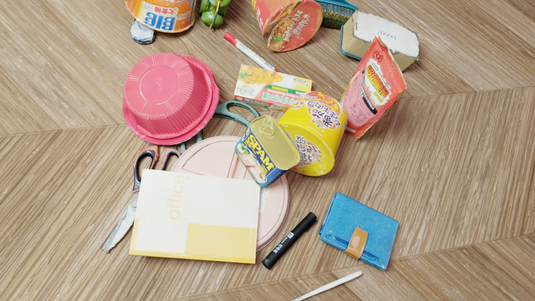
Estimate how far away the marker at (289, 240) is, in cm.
69.3
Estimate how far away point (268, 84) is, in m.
0.790
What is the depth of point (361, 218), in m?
0.691
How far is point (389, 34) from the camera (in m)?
0.822
